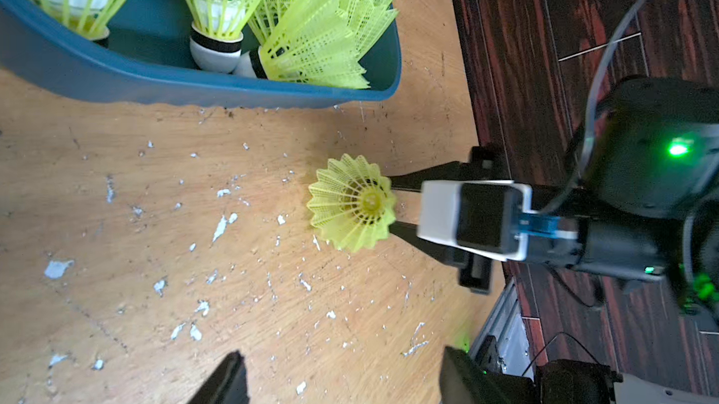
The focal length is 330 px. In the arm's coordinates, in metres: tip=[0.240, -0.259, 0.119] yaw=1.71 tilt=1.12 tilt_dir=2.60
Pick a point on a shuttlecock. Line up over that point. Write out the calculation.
Shuttlecock: pixel (352, 197)
Where the gripper would land: (154, 335)
Offset right in the picture ≈ 0.122 m
Offset up in the picture ≈ 0.082 m
Picture right, in the arm's axes = (cos(yaw), sin(yaw)) = (cos(1.71), sin(1.71)) = (-0.139, 0.990)
Picture up, in the arm's axes = (-sin(yaw), cos(yaw)) = (-0.990, -0.139)
Move = offset right * picture right + offset up * picture up = 0.122 * (-0.139, 0.990) + 0.082 * (-0.990, -0.139) = (-0.098, 0.109) m
New position = tip + move = (0.240, -0.259) + (-0.098, 0.109) = (0.142, -0.150) m
Length of the move = sqrt((-0.098)^2 + 0.109^2) = 0.147 m
Lined up already (within 0.02 m)? 0.147 >= 0.02, so no
